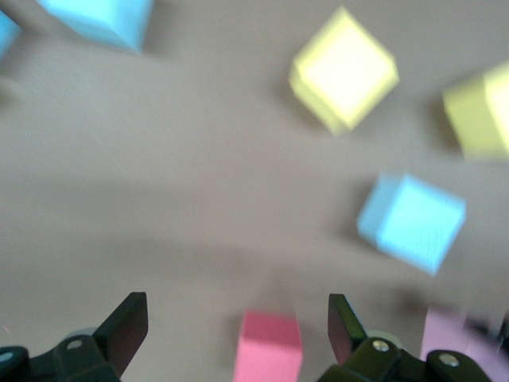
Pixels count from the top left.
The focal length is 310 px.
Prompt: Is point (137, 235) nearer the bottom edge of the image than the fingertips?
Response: no

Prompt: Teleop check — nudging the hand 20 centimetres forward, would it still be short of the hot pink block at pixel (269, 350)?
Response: no

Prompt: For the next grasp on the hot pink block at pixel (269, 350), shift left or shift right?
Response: right

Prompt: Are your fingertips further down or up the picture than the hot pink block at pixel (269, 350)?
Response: up

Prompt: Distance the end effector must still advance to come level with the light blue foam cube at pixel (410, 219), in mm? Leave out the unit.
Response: 117

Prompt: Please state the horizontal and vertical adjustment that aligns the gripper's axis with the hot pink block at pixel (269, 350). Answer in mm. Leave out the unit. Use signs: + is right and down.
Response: 21, 92

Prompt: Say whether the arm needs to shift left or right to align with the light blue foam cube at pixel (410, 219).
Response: right

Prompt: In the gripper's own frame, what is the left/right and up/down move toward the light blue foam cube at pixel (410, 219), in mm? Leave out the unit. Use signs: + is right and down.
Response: 150, -30

